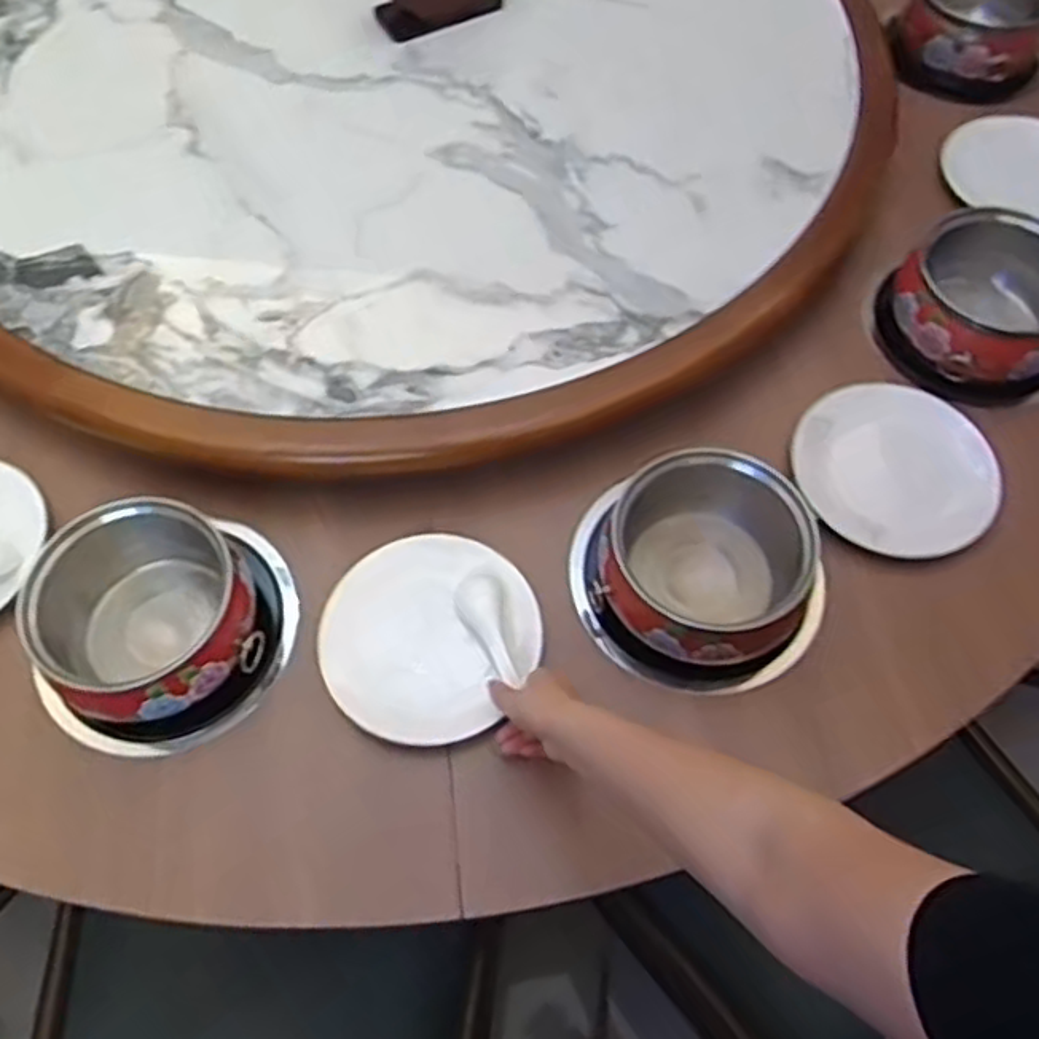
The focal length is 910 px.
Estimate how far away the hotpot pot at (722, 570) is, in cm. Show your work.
Endpoints: (598, 553), (821, 553)
Real span ≈ 18.7 cm
Apparent span = 821 - 598 = 223 px
Depth = focal length · real span / apparent span = 910 · 18.7 / 223 = 76.3 cm
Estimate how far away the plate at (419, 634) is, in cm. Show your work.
Endpoints: (316, 640), (544, 640)
Real span ≈ 19.4 cm
Apparent span = 544 - 316 = 228 px
Depth = focal length · real span / apparent span = 910 · 19.4 / 228 = 77.4 cm
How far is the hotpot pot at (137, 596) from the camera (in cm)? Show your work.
Endpoints: (15, 610), (256, 610)
Real span ≈ 19.8 cm
Apparent span = 256 - 15 = 241 px
Depth = focal length · real span / apparent span = 910 · 19.8 / 241 = 74.8 cm
